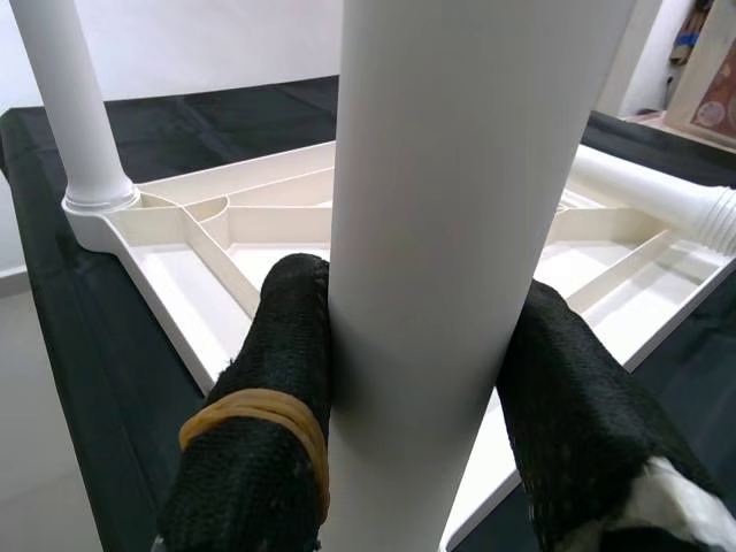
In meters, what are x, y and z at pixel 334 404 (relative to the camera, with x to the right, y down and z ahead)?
(-0.006, 0.026, 0.087)

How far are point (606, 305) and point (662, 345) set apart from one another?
4.3 cm

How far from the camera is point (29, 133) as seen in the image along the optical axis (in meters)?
0.505

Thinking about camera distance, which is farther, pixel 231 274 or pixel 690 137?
pixel 690 137

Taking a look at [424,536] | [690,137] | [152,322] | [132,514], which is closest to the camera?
[424,536]

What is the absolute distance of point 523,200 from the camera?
0.062m

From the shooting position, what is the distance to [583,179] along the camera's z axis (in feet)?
1.377

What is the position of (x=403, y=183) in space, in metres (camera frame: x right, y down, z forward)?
(0.005, -0.011, 0.061)

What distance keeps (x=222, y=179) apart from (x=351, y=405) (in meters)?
0.351

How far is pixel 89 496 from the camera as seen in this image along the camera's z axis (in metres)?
0.210

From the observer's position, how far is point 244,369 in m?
0.063

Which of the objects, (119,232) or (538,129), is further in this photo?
(119,232)

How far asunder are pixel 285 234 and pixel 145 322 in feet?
0.389

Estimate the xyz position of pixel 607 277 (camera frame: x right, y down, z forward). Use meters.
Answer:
(0.171, 0.009, 0.331)

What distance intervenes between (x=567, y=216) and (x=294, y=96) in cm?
45.6

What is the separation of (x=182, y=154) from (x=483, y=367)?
0.474 m

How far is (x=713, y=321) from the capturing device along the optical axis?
0.323m

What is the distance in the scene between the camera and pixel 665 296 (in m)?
0.343

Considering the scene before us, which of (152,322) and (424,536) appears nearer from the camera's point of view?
(424,536)

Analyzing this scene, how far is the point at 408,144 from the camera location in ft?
0.193

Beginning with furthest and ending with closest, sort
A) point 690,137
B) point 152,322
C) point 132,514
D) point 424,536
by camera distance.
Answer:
point 690,137 > point 152,322 > point 132,514 > point 424,536

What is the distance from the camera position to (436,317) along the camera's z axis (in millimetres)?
68
